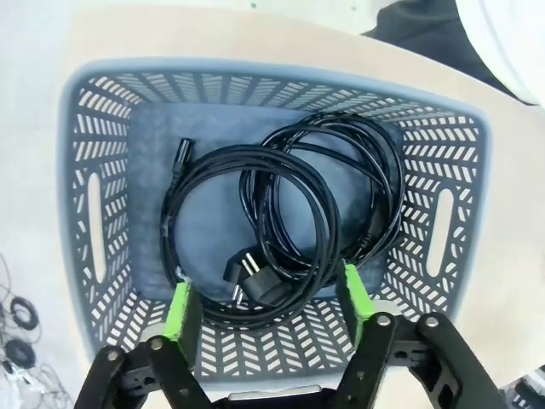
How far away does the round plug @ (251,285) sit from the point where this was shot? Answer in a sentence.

The round plug @ (251,285) appears at a camera distance of 0.274 meters.

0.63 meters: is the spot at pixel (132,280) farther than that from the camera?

no

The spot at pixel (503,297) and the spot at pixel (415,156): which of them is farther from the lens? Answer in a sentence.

Depth comparison of the spot at pixel (503,297) and the spot at pixel (415,156): the farther is the spot at pixel (503,297).

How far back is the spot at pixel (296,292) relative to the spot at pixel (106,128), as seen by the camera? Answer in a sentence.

Along the optical axis, the spot at pixel (296,292) lies beyond the spot at pixel (106,128) by 0.061 meters.

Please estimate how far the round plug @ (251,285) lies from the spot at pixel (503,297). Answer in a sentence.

Taking depth into account, the round plug @ (251,285) and the spot at pixel (503,297) are 0.462 meters apart.

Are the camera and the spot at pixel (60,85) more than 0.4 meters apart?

no

